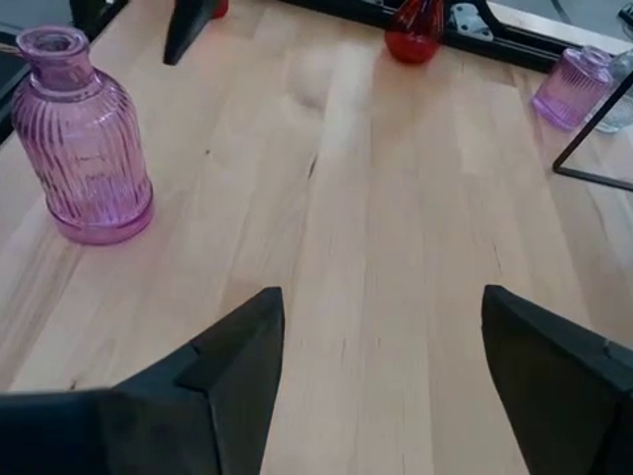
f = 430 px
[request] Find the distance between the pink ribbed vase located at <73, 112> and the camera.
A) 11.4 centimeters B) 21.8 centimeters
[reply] B)
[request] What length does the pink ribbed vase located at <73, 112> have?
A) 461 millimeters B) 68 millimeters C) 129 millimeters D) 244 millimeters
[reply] C)
